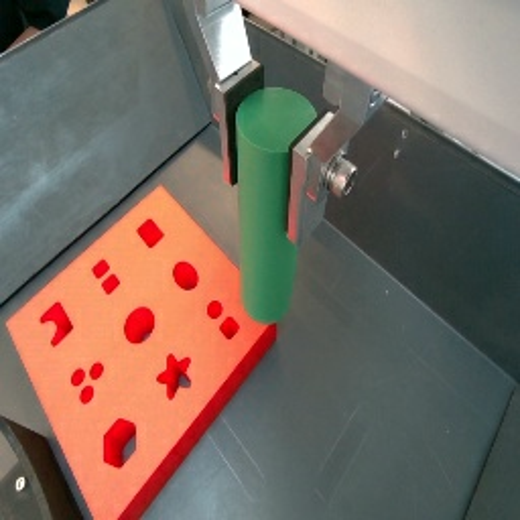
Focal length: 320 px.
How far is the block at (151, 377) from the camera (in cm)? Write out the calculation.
True size ≈ 23.2 cm
Edge pixels: (60, 275), (202, 434)
Size in pixels = sqrt((202 - 60)^2 + (434 - 275)^2) = 213 px
Distance from the camera = focal length * true size / size in pixels = 320 * 23.2 / 213 = 34.9 cm
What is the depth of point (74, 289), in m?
0.39
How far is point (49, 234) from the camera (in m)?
0.46
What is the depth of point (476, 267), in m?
0.35
